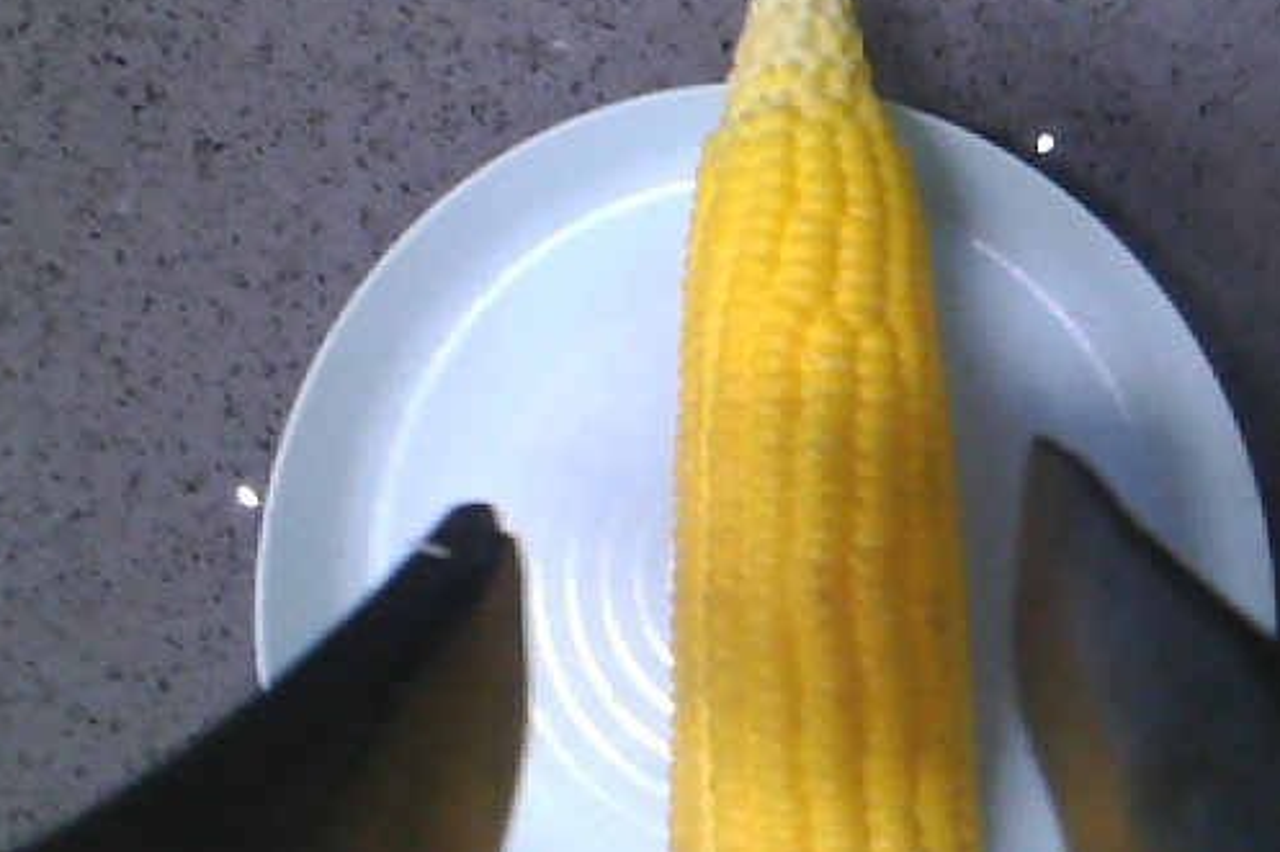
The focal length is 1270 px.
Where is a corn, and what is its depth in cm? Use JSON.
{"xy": [825, 770], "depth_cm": 18.7}
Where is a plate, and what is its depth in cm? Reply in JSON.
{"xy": [493, 371], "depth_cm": 26.0}
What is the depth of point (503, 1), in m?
0.278
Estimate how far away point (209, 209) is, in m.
0.280
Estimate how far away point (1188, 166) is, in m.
0.246
